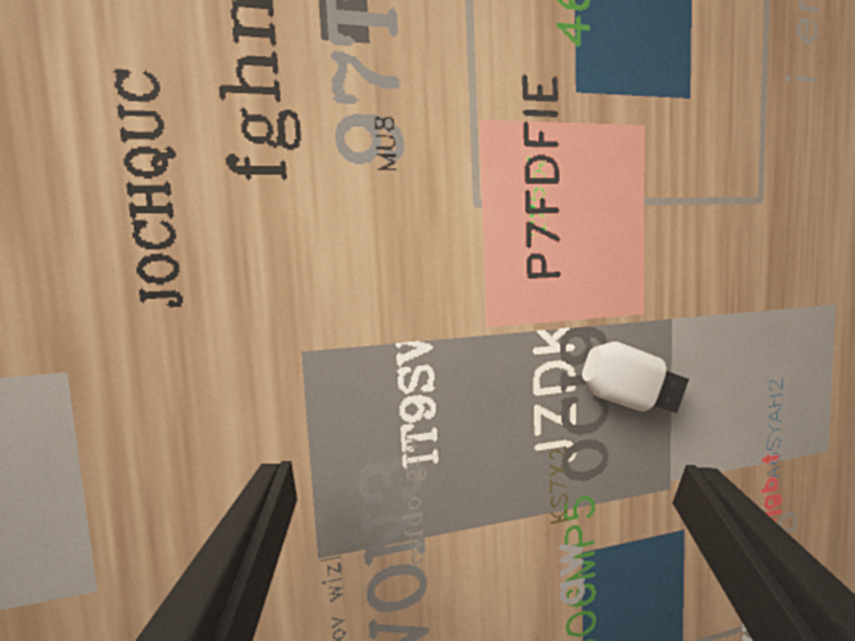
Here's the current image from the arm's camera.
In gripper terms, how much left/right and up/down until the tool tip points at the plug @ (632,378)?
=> Right 4.9cm and up 0.4cm.
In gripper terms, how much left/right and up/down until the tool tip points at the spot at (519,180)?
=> Right 1.3cm and up 5.9cm.
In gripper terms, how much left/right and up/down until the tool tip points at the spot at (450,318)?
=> Left 0.7cm and up 2.3cm.
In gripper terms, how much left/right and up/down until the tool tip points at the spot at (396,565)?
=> Left 2.4cm and down 4.4cm.
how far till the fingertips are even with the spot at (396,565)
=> 0.9cm.
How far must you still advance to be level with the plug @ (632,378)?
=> 3.7cm.
